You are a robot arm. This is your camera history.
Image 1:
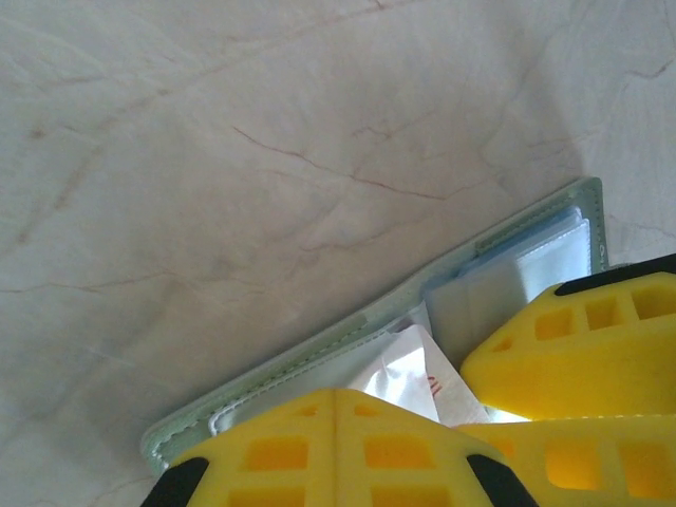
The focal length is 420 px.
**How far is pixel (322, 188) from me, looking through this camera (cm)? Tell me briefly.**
Roughly 9.9 cm from the viewpoint.

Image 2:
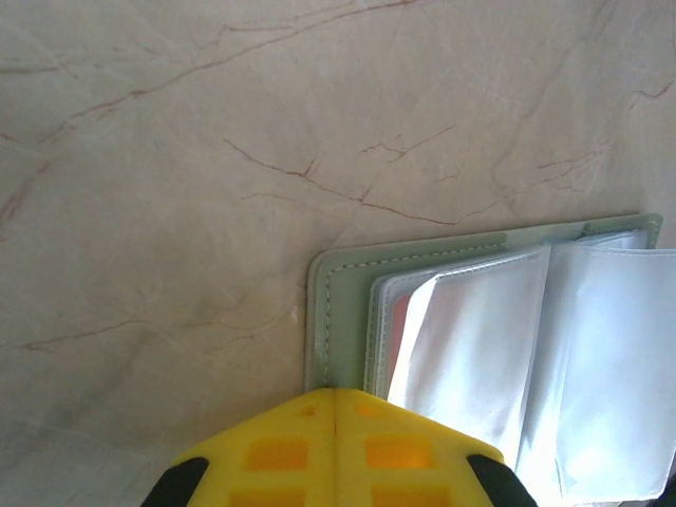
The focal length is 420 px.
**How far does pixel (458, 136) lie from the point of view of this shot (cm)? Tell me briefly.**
Somewhere near 9.8 cm.

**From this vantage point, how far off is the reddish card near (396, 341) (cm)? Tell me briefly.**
About 9.3 cm from the camera.

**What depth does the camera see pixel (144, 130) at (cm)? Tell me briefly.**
6.2 cm, roughly.

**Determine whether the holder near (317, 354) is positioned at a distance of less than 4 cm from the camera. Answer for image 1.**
No

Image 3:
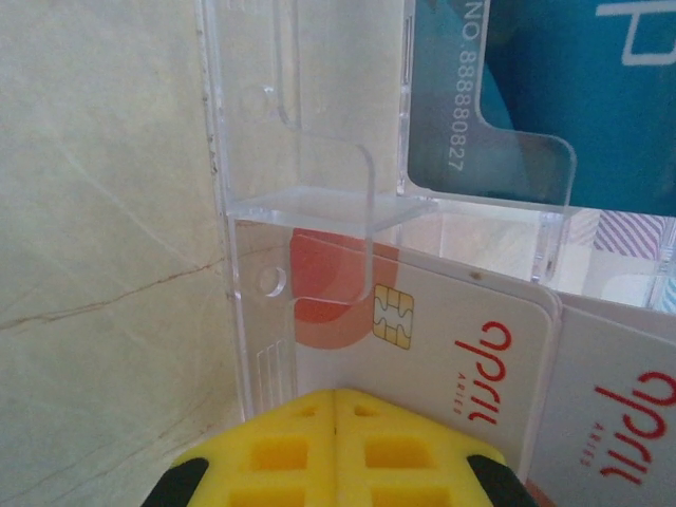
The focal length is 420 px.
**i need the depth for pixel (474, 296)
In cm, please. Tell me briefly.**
Somewhere near 6.9 cm.

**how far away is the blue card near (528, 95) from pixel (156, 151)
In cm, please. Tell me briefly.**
About 6.1 cm apart.

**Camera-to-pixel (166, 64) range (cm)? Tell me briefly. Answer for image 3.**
Pixel (166, 64) sits about 6.5 cm away.

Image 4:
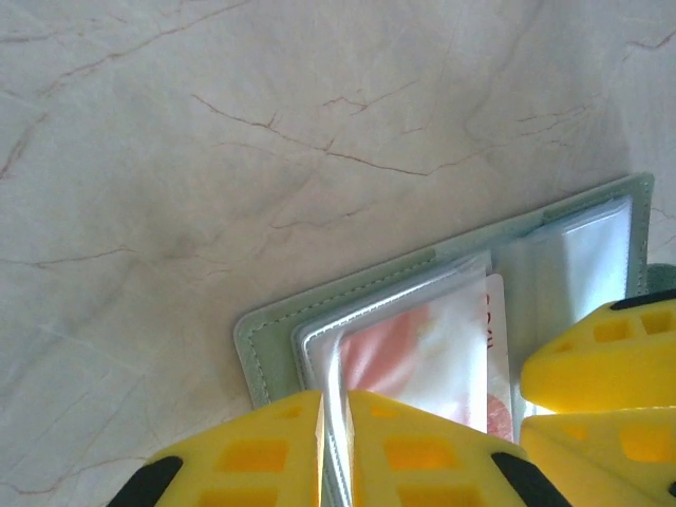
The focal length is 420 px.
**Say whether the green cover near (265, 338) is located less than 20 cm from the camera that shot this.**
Yes

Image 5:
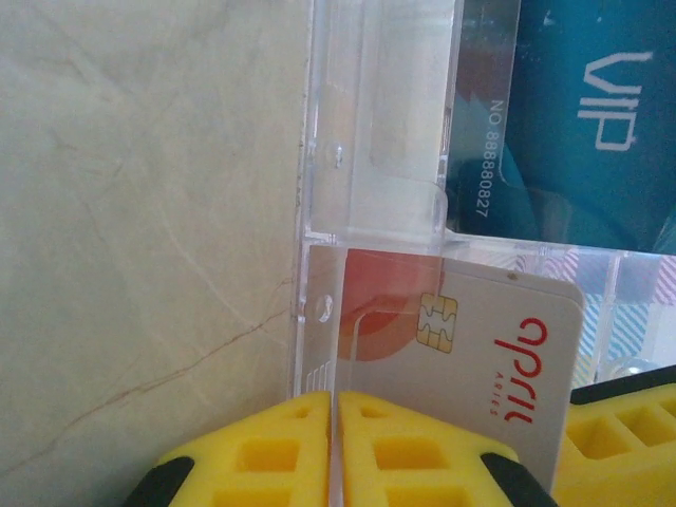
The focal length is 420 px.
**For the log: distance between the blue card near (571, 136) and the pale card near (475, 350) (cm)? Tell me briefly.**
Looks like 4.7 cm.

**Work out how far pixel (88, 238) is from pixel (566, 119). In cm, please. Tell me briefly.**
8.7 cm

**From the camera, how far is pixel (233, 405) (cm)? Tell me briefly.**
I'd estimate 8.0 cm.

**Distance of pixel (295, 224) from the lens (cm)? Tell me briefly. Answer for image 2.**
Close to 8.0 cm.

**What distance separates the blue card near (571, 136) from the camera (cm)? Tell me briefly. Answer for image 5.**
I'd estimate 8.3 cm.

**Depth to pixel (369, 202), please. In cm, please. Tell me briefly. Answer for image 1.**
I'd say 10.5 cm.

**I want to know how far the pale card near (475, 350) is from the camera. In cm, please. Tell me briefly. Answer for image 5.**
Roughly 7.8 cm.

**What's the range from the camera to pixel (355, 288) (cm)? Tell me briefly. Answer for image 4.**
It's about 10.8 cm away.

